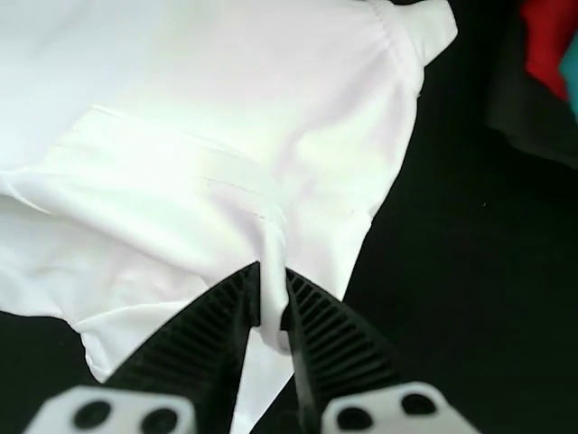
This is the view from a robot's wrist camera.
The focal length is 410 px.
which is deeper the surface at (377,372) or the surface at (23,351) -> surface at (23,351)
which is deeper the surface at (415,338) or the surface at (265,78) -> surface at (415,338)
Camera-to-surface at (38,74) range, in centimeters? Just the number. -> 17.4
In this picture, how far from the camera is the surface at (400,177), in centimeters? Just the number. -> 19.9
does the surface at (433,100) exceed 14 cm in distance from the camera -> Yes.
